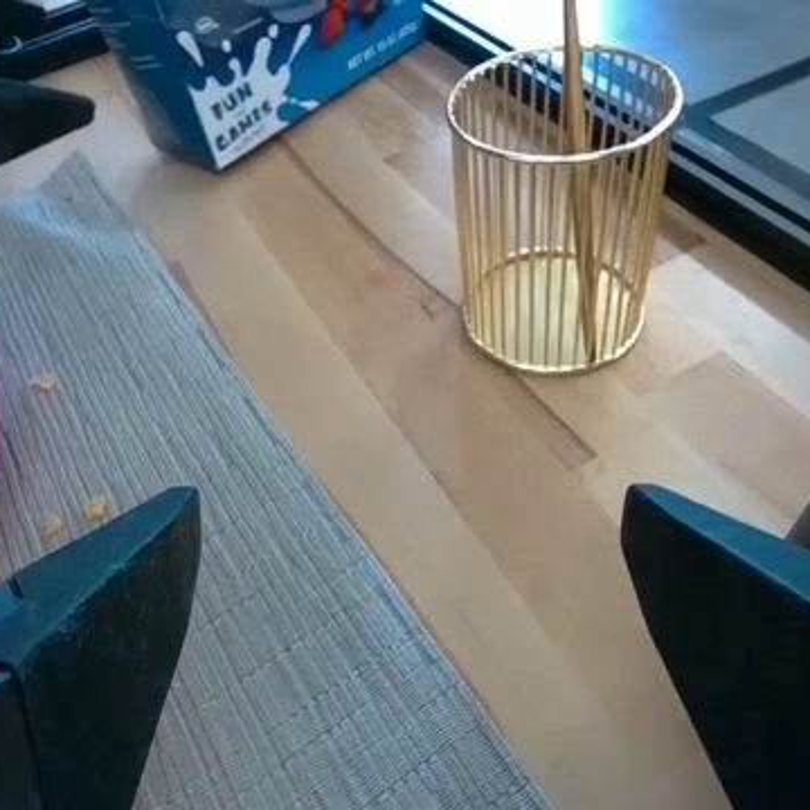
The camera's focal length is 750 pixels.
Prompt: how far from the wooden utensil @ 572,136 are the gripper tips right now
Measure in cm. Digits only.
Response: 21.4

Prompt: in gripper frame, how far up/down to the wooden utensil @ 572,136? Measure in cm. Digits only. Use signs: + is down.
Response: -5.3

